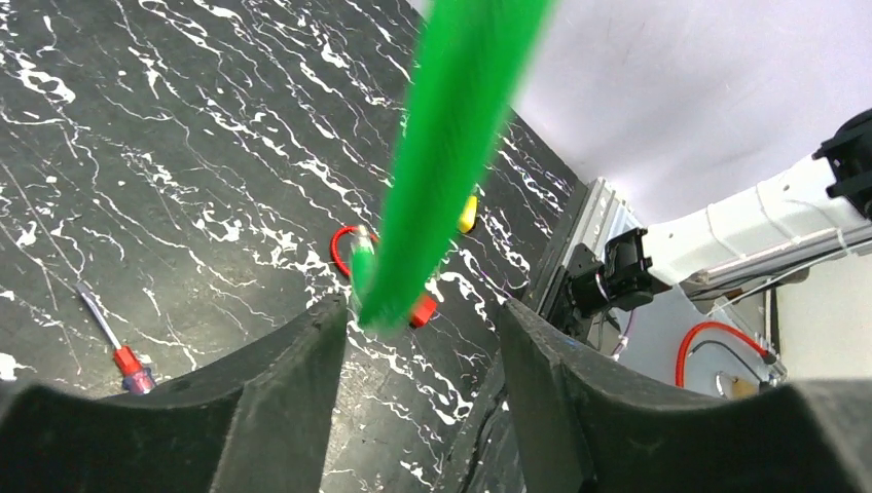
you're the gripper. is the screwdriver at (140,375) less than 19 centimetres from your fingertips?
nope
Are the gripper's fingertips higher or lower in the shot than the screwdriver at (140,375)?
higher
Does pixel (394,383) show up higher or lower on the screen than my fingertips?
lower
